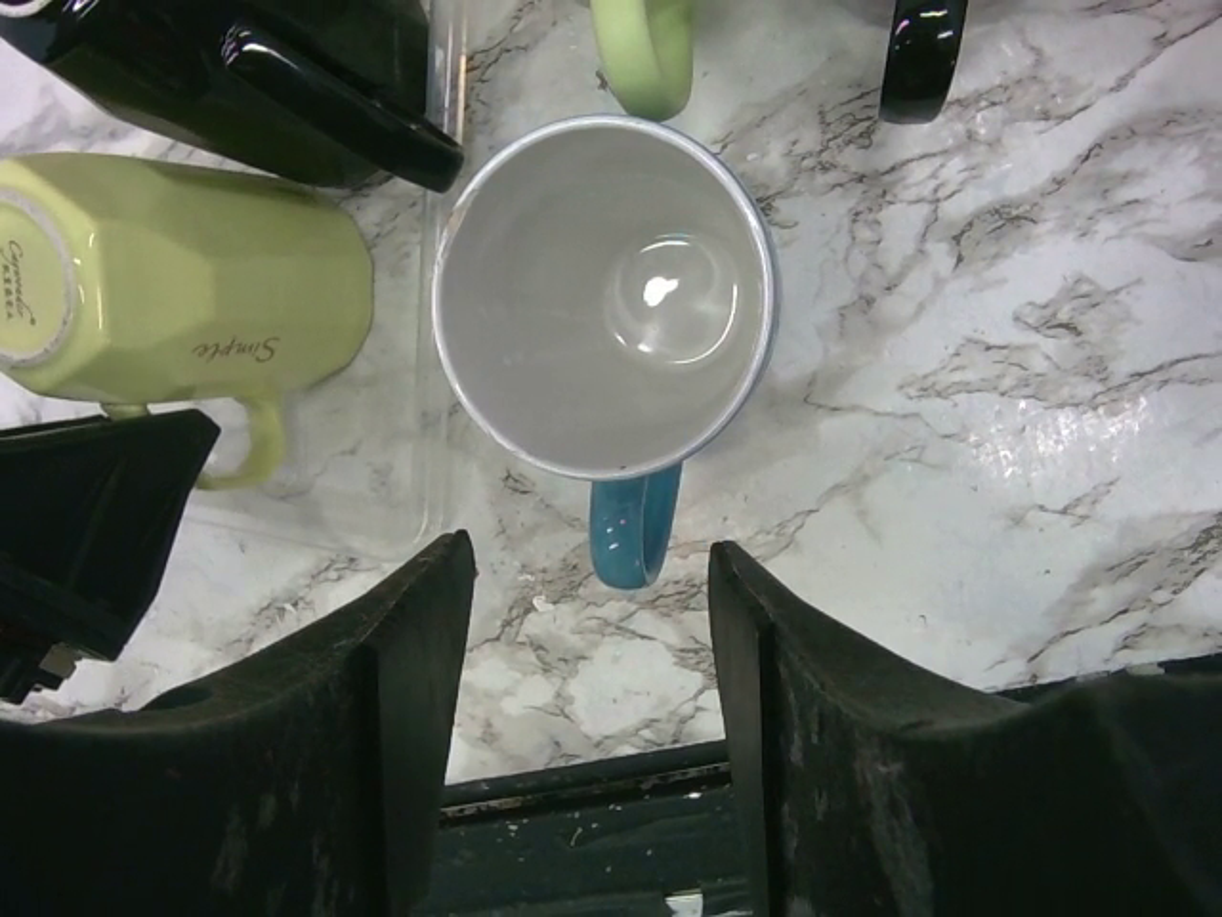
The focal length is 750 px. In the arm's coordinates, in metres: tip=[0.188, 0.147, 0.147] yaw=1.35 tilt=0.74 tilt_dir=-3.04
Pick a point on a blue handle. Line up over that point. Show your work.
Blue handle: at (631, 526)
Spot straight below the gripper: (652, 504)
Gap right in the picture ≈ -0.005 m
Gap up in the picture ≈ -0.005 m
Picture right, in the arm's axes = (cos(yaw), sin(yaw)) = (cos(1.35), sin(1.35)) = (0.219, 0.976)
Picture up, in the arm's axes = (-sin(yaw), cos(yaw)) = (-0.976, 0.219)
Move = gap right × picture right + gap up × picture up = -0.005 × (0.219, 0.976) + (-0.005) × (-0.976, 0.219) = (0.004, -0.006) m
Target = tip + move = (0.188, 0.147) + (0.004, -0.006) = (0.192, 0.141) m
Distance to move = √(0.004² + (-0.006)²) = 0.007 m
Lined up to begin with (within 0.02 m)? 0.007 < 0.02, so yes
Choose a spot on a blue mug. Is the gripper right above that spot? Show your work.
Blue mug: at (602, 297)
Spot straight below the gripper: (652, 504)
Gap right in the picture ≈ -0.038 m
Gap up in the picture ≈ 0.058 m
Picture right, in the arm's axes = (cos(yaw), sin(yaw)) = (cos(1.35), sin(1.35)) = (0.219, 0.976)
Picture up, in the arm's axes = (-sin(yaw), cos(yaw)) = (-0.976, 0.219)
Move = gap right × picture right + gap up × picture up = -0.038 × (0.219, 0.976) + 0.058 × (-0.976, 0.219) = (-0.065, -0.024) m
Target = tip + move = (0.188, 0.147) + (-0.065, -0.024) = (0.123, 0.123) m
Distance to move = √((-0.065)² + (-0.024)²) = 0.069 m
Lined up (within 0.02 m)? 0.069 ≥ 0.02, so no
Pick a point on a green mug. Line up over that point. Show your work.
Green mug: at (191, 287)
Spot straight below the gripper: (652, 504)
Gap right in the picture ≈ -0.138 m
Gap up in the picture ≈ 0.061 m
Picture right, in the arm's axes = (cos(yaw), sin(yaw)) = (cos(1.35), sin(1.35)) = (0.219, 0.976)
Picture up, in the arm's axes = (-sin(yaw), cos(yaw)) = (-0.976, 0.219)
Move = gap right × picture right + gap up × picture up = -0.138 × (0.219, 0.976) + 0.061 × (-0.976, 0.219) = (-0.090, -0.121) m
Target = tip + move = (0.188, 0.147) + (-0.090, -0.121) = (0.098, 0.026) m
Distance to move = √((-0.090)² + (-0.121)²) = 0.151 m
Lined up to begin with (within 0.02 m)? 0.151 ≥ 0.02, so no
